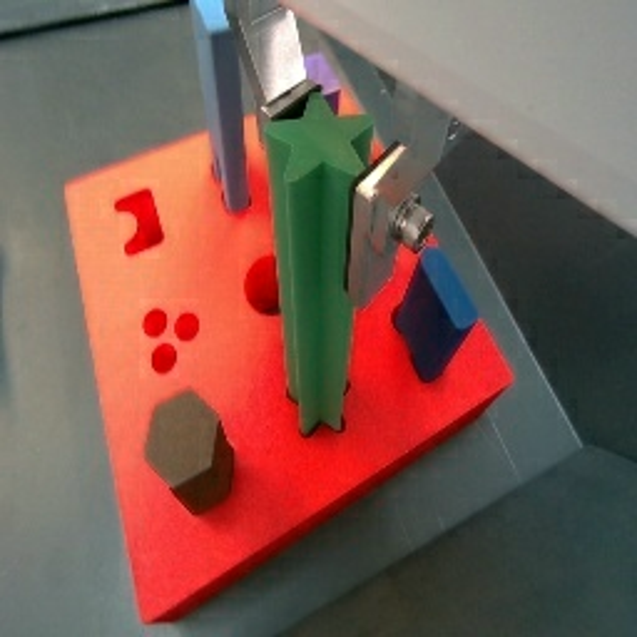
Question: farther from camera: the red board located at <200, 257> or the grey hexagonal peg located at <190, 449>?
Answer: The red board

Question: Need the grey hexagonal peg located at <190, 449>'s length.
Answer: 5.1 cm

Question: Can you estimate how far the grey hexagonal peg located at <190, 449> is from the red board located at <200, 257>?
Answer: 12.4 cm

